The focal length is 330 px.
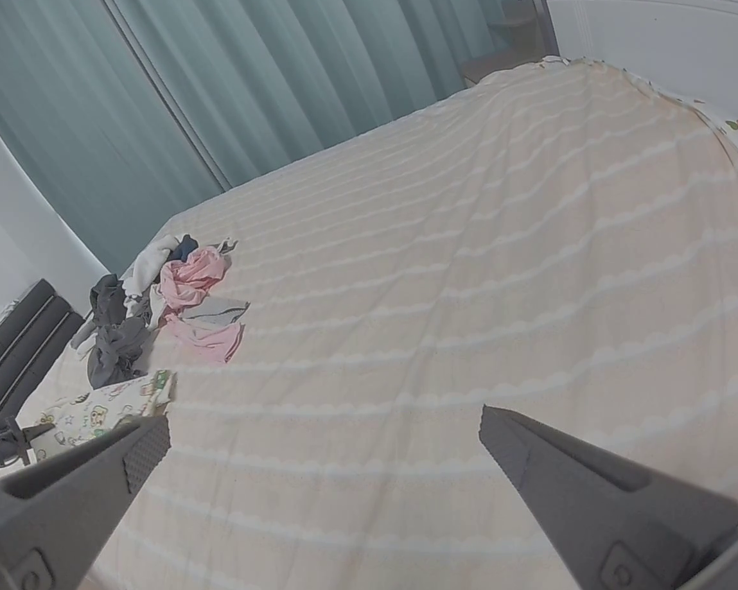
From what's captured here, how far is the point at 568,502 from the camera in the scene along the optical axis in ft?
0.214

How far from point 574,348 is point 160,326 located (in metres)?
0.869

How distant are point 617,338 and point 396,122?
3.670 feet

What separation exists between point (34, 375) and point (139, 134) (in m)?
1.835

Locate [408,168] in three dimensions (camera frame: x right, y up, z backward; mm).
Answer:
(111, 329, -840)

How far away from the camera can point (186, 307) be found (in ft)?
2.463

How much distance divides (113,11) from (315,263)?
5.831 feet

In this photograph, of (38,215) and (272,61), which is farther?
(38,215)

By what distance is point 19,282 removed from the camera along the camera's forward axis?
1.662m

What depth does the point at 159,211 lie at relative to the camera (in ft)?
6.097

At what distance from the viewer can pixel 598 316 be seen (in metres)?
0.328

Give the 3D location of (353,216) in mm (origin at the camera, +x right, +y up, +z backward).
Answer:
(-34, 184, -774)

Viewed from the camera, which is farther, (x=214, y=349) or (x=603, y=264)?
(x=214, y=349)

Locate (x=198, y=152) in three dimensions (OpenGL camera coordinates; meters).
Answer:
(-0.936, 0.782, -1.572)

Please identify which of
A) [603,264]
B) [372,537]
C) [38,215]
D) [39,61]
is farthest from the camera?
[38,215]

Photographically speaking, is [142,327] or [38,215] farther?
[38,215]

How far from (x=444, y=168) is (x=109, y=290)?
3.160ft

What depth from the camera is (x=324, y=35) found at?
46.47 inches

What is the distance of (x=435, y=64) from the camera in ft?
4.332

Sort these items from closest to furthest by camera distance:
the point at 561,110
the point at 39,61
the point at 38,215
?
the point at 561,110 < the point at 39,61 < the point at 38,215

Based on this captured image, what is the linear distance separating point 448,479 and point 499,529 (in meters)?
0.070

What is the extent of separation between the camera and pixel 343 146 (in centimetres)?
122.8

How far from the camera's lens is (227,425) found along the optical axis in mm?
463
